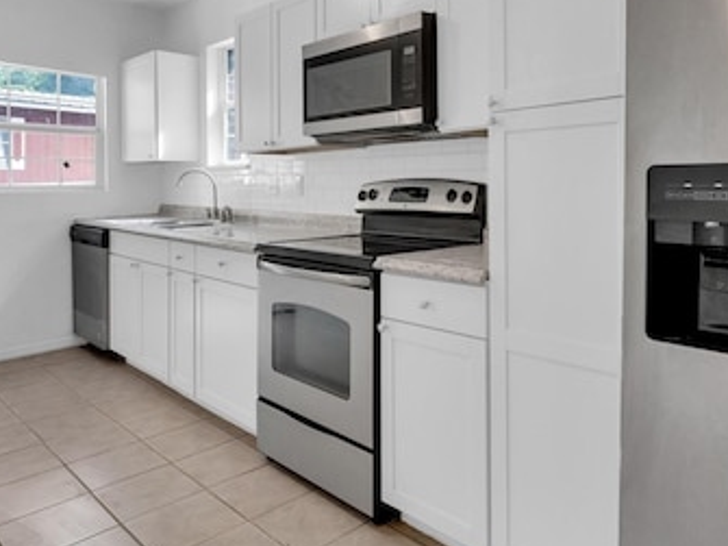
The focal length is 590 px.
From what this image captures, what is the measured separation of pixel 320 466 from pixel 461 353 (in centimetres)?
93

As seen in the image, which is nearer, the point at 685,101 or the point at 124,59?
the point at 685,101

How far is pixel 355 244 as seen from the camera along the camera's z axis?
270 cm

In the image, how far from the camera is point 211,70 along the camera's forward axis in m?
4.57

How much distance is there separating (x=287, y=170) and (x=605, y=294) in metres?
2.76

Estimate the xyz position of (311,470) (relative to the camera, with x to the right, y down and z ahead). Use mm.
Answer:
(-198, 804, 2553)

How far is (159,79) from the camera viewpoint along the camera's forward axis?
4.59 m

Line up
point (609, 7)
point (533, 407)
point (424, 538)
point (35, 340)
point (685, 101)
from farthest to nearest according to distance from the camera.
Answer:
point (35, 340), point (424, 538), point (533, 407), point (609, 7), point (685, 101)

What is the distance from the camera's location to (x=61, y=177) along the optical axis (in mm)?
4850

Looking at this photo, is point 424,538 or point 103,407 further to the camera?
point 103,407

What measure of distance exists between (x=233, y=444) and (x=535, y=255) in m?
2.03

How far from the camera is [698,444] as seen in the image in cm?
113

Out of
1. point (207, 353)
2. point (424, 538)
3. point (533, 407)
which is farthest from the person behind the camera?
point (207, 353)

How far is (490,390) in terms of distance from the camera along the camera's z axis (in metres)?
1.82

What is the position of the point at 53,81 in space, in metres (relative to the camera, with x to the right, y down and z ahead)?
(-2.36, -1.49, 4.72)

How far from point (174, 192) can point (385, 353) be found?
354 centimetres

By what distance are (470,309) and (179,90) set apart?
11.9ft

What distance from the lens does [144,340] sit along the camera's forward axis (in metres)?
3.96

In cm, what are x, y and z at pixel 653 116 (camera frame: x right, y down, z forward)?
(60, -32, 115)

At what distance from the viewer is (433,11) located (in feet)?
7.55

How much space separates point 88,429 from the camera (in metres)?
3.34

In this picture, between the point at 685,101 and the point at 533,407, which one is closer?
the point at 685,101

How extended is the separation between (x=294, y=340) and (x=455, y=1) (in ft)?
5.06
